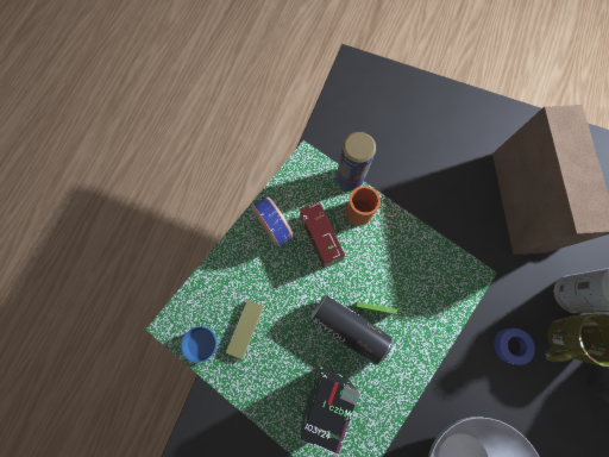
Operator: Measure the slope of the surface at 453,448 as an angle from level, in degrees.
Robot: 0 deg
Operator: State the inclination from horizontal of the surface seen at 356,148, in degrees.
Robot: 0 deg
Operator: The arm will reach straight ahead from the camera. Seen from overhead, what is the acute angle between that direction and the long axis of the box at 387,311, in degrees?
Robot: 78 deg
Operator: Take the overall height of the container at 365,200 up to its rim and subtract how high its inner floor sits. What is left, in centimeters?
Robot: 6.4 cm
